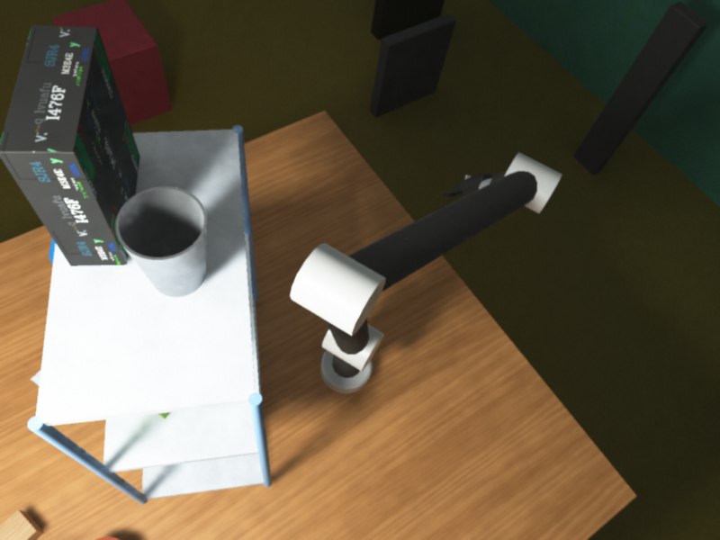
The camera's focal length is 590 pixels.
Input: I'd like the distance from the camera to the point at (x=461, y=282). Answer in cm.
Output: 130.2
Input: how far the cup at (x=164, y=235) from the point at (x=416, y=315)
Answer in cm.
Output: 69.7
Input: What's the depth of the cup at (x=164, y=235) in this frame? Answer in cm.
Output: 65.5
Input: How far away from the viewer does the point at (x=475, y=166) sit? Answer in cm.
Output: 268.8
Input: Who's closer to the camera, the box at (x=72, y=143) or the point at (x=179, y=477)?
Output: box at (x=72, y=143)
